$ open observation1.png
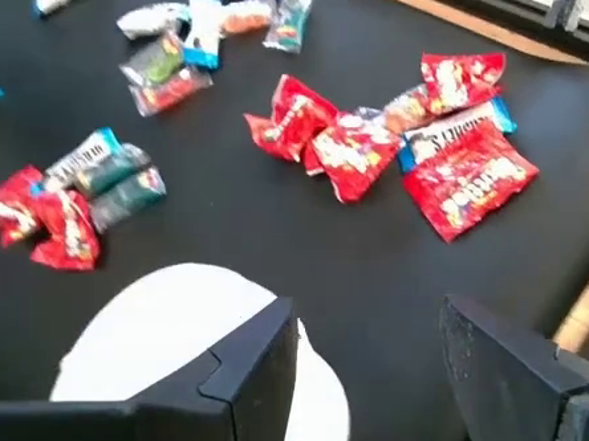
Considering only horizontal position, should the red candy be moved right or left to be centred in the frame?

left

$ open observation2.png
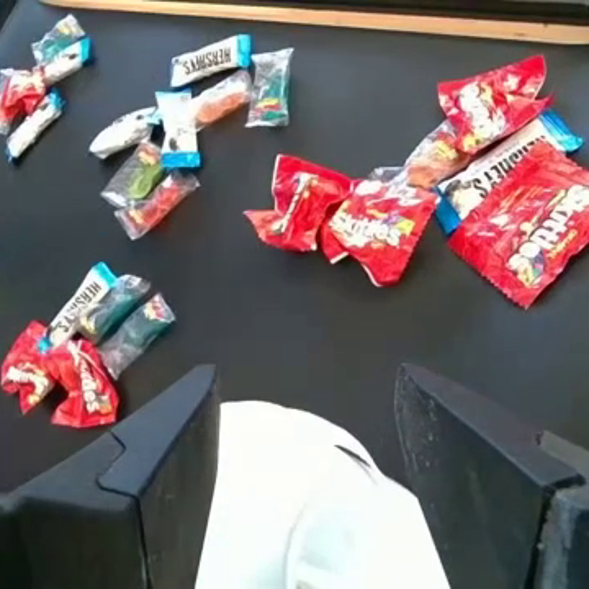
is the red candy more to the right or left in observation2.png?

right

